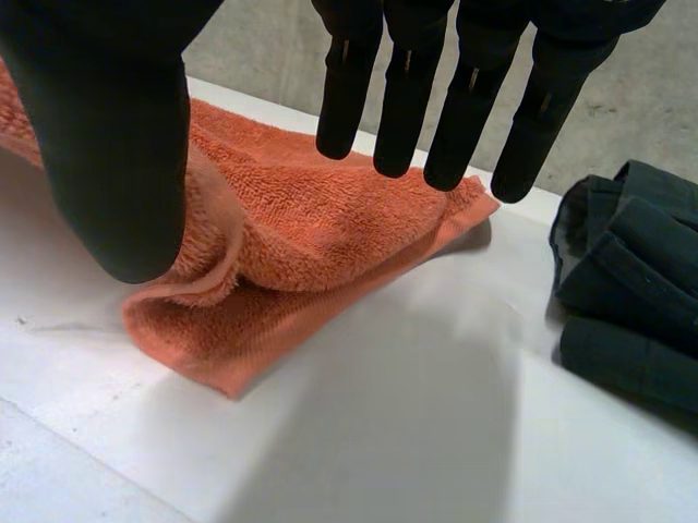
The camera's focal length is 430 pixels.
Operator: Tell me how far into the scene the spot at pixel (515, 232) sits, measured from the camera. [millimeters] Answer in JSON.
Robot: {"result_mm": 352}
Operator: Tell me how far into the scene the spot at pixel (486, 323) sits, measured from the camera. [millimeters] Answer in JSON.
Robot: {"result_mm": 216}
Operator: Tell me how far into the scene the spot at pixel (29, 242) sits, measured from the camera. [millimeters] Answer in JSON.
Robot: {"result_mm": 186}
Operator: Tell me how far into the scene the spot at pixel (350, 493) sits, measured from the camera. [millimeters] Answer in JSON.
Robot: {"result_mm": 120}
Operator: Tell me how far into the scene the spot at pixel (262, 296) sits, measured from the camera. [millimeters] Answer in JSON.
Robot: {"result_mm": 174}
